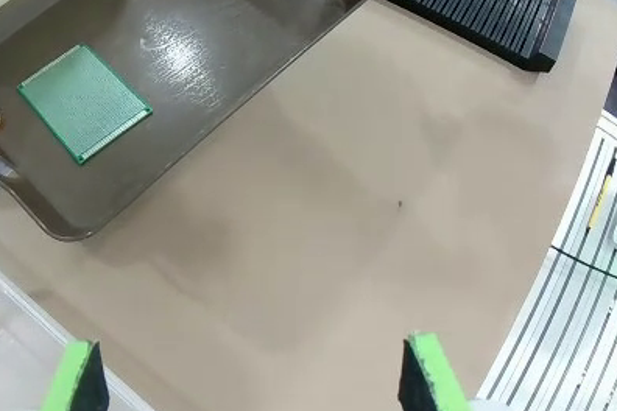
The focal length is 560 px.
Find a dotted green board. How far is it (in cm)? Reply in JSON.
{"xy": [84, 103], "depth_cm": 52.7}
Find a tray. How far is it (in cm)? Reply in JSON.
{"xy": [198, 13], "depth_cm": 58.2}
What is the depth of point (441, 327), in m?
0.571
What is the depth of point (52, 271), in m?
0.600
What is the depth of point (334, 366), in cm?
55.5
